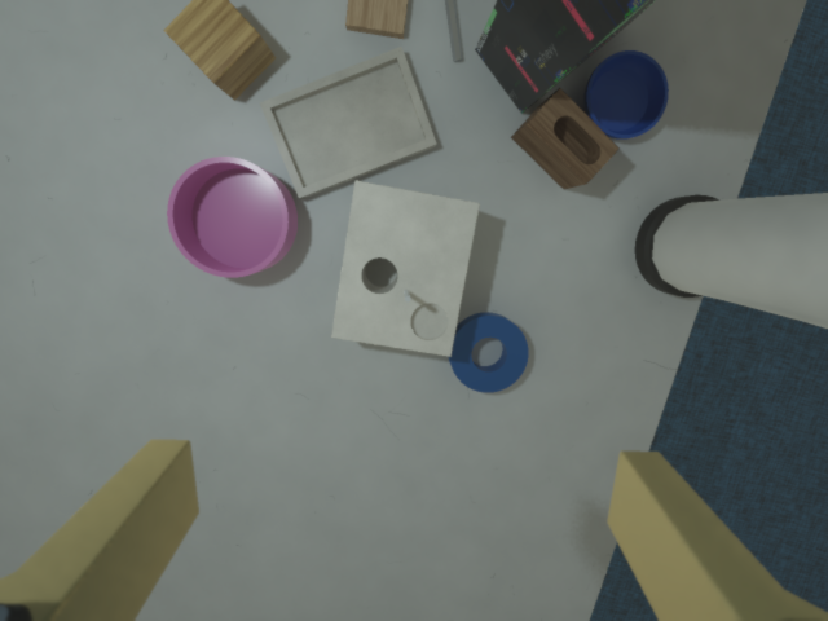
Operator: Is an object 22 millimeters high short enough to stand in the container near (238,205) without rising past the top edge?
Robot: yes
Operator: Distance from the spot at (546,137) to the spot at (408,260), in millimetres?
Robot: 142 millimeters
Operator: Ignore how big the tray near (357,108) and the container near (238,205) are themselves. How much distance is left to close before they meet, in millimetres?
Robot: 7 millimeters
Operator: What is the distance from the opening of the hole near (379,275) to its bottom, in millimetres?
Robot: 51 millimeters
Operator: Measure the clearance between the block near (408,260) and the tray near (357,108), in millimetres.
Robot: 9 millimeters
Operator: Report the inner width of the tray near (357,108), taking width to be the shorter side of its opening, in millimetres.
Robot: 68 millimeters
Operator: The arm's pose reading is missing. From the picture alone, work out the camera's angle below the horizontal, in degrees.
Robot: 80°
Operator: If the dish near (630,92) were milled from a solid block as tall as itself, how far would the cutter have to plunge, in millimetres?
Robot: 16 millimeters
